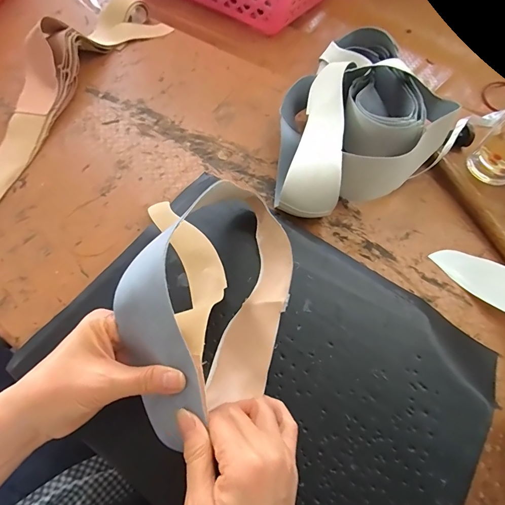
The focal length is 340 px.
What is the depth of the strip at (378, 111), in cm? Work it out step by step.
Endpoints: (274, 206), (410, 70)
Physical size ≈ 27.5 cm
Apparent size = √((410 - 274)² + (206 - 70)²) = 192 px
Distance = focal length · physical size / apparent size = 340 · 27.5 / 192 = 48.7 cm
